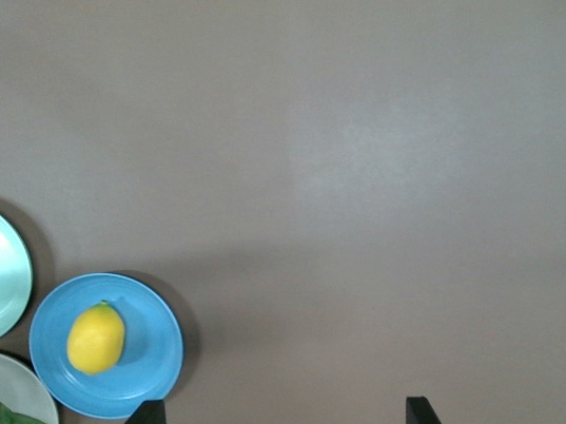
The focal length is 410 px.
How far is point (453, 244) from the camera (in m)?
0.541
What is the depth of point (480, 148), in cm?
52.5
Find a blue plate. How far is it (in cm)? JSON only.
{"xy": [144, 374], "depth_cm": 54.8}
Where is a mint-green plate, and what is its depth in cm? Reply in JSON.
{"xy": [3, 276], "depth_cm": 52.0}
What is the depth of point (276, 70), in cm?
50.8
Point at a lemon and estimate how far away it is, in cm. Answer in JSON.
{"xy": [95, 343], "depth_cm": 48.7}
